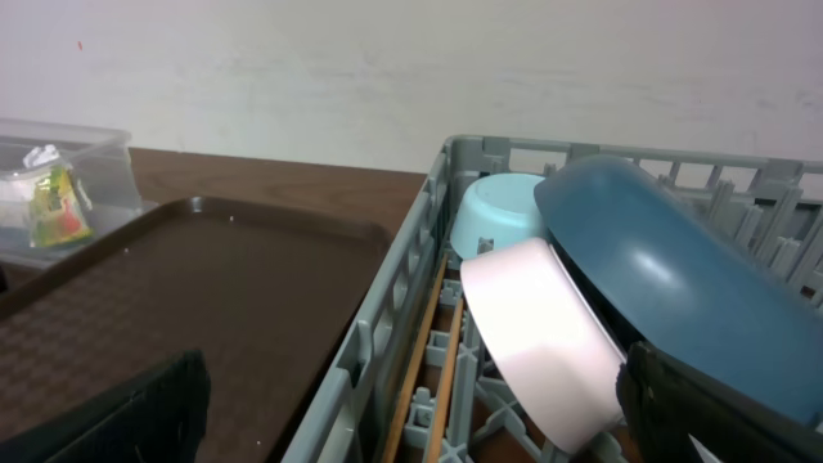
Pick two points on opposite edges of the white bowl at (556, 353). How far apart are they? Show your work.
Real span ≈ 5.0 cm
Opposite edges: (499, 370), (591, 309)
Apparent span = √((591 − 499)² + (370 − 309)²) = 110 px
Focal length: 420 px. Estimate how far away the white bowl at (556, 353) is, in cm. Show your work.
Distance = focal length × real span ÷ apparent span = 420 × 5.0 ÷ 110 = 19.1 cm
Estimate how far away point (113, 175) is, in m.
0.46
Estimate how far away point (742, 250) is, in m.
0.22
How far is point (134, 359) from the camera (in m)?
0.32
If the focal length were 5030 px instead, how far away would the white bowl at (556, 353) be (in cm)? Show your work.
Distance = focal length × real span ÷ apparent span = 5030 × 5.0 ÷ 110 = 228.6 cm
